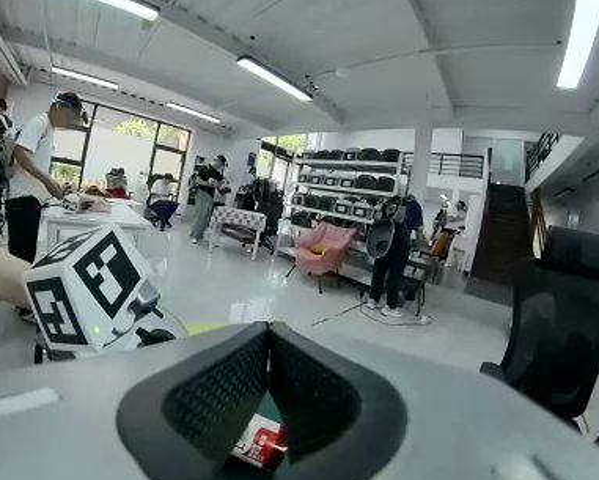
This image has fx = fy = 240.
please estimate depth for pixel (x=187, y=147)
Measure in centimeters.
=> The depth is 465.8 cm.
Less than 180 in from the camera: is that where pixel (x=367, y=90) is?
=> Yep.
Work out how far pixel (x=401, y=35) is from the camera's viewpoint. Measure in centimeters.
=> It's roughly 170.9 cm from the lens.
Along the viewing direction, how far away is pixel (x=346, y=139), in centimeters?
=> Estimated at 490.0 cm.
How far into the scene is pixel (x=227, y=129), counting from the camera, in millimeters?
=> About 4627 mm.
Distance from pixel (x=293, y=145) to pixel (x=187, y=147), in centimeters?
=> Just about 237.6 cm.
